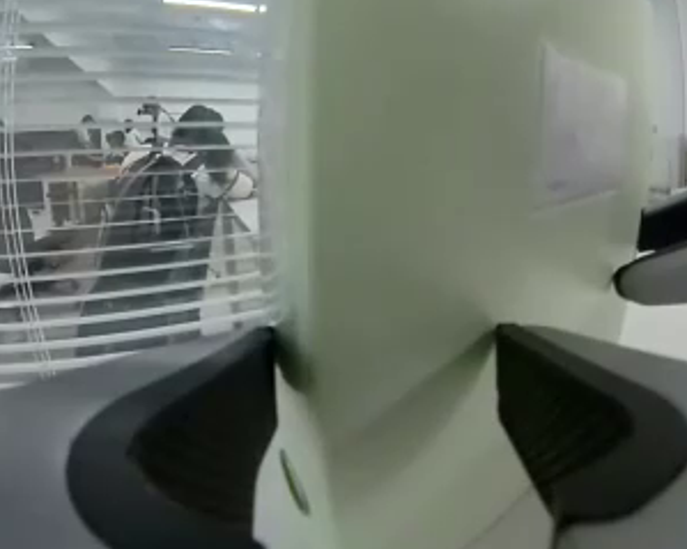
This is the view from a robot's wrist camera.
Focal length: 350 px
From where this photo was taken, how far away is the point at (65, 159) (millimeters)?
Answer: 270 millimeters
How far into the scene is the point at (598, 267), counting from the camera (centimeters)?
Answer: 13.5 centimeters
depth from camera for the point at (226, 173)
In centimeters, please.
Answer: 34.6 centimeters
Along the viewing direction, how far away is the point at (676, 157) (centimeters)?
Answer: 92.8 centimeters
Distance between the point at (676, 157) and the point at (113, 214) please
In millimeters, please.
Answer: 1649 millimeters
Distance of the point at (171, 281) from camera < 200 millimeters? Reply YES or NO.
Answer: NO
